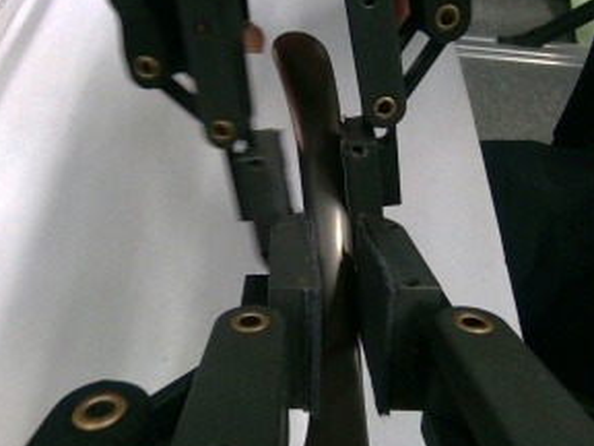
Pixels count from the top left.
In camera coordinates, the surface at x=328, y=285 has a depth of 3.9 in.
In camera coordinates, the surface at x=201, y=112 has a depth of 4.4 in.
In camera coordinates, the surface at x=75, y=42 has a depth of 9.2 in.
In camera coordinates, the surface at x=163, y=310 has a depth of 6.4 in.
